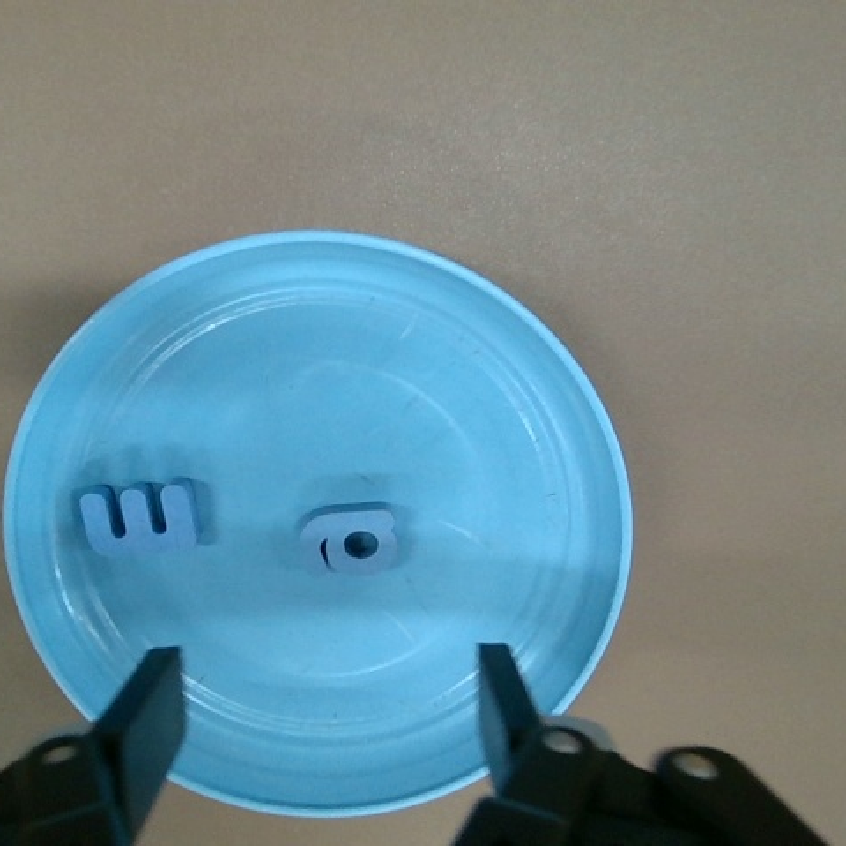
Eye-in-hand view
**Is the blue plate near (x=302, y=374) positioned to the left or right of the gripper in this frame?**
Left

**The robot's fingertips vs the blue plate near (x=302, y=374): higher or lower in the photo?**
Lower

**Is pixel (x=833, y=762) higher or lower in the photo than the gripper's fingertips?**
Lower

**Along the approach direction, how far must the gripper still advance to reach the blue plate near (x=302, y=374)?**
2.6 in

